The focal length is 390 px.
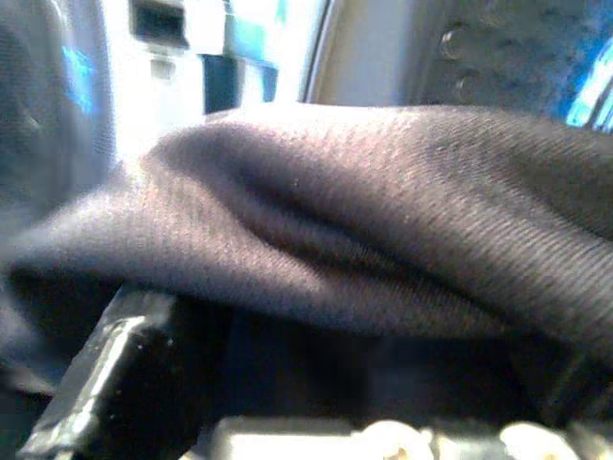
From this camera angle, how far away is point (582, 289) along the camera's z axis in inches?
1.89

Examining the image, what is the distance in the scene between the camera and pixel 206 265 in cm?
5.4

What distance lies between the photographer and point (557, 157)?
0.053 m

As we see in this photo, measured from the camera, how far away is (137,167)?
0.205 ft

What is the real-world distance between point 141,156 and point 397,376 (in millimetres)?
62

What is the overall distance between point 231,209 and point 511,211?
40 mm

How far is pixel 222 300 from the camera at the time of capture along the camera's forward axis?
5.7cm

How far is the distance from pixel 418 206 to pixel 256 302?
26mm

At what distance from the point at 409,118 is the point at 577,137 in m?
0.023

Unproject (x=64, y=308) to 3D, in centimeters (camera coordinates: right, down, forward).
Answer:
(-4.3, 1.5, 6.9)

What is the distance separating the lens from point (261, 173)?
0.187 feet

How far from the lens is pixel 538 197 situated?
0.178ft

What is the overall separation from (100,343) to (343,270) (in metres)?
0.035

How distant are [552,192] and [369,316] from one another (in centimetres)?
3.1

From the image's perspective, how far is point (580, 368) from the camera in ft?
0.206

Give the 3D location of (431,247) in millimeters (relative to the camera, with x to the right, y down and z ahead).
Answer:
(16, 3, 50)

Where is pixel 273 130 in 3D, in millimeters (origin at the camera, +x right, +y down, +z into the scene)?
(-5, -14, 57)

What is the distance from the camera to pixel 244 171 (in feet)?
0.191
